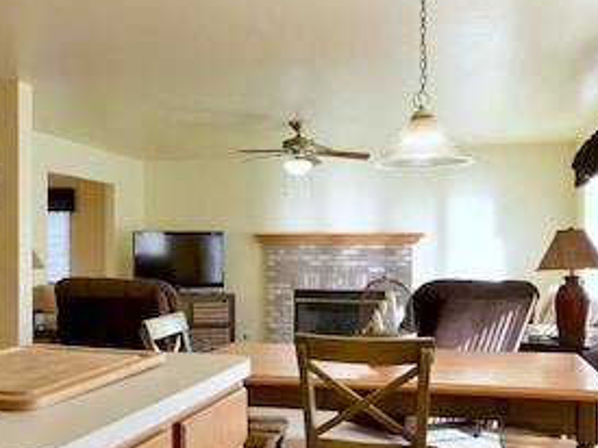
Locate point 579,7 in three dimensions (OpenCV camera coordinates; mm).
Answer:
(1387, -1075, 3719)

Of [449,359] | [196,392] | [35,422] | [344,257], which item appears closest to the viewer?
[35,422]

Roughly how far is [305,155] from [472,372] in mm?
3319

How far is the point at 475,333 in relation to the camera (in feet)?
13.8

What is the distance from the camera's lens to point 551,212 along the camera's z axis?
25.5 feet

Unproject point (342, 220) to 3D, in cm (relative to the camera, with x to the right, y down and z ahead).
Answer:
(48, -2, 819)

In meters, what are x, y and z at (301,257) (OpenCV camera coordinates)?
(0.00, 0.41, 8.14)

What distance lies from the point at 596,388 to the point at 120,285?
287 cm

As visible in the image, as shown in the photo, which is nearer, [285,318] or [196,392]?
[196,392]

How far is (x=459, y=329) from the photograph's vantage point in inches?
164

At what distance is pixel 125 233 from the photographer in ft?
27.1

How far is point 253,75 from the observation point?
4810 mm

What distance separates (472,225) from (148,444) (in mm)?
7138

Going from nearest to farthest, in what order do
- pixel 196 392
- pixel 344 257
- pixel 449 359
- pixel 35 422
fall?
pixel 35 422 → pixel 196 392 → pixel 449 359 → pixel 344 257

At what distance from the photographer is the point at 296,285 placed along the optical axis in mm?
8128

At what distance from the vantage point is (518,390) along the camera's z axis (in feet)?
7.46

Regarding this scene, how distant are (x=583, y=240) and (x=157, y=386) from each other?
398 centimetres

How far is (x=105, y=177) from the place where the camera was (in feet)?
25.7

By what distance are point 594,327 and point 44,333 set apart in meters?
4.63

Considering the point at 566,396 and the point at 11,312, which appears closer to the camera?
the point at 566,396

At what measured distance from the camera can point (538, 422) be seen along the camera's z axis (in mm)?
2296

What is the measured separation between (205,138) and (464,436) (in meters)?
3.91
